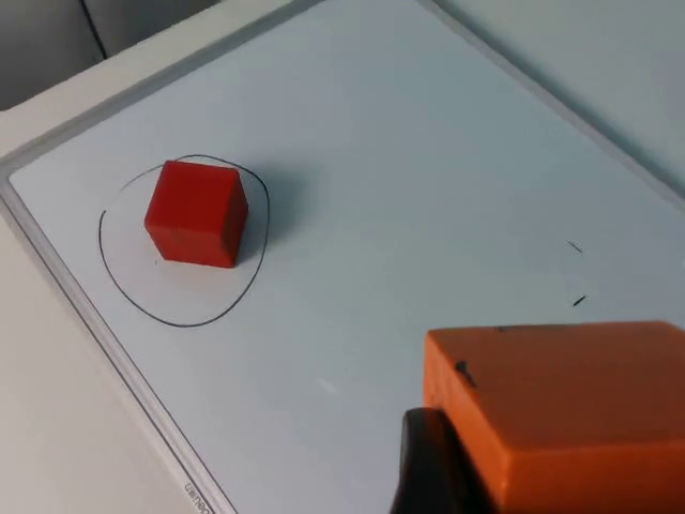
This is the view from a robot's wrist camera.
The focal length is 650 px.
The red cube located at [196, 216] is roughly 68 millimetres across.
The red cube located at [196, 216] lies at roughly 412 millimetres from the camera.
